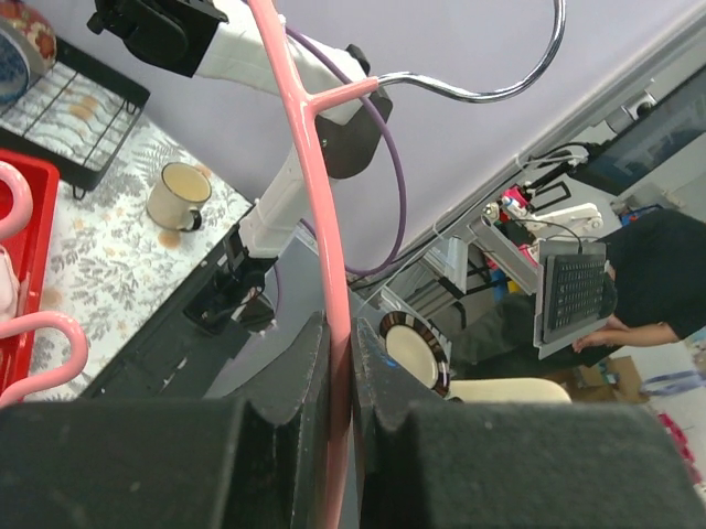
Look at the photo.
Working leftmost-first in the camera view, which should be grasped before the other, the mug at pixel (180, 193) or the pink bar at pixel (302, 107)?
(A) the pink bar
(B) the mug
B
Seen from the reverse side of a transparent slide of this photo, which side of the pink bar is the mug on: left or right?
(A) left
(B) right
B
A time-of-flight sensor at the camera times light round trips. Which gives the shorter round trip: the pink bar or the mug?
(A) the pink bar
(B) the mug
A
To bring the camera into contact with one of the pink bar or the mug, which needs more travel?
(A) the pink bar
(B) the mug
B
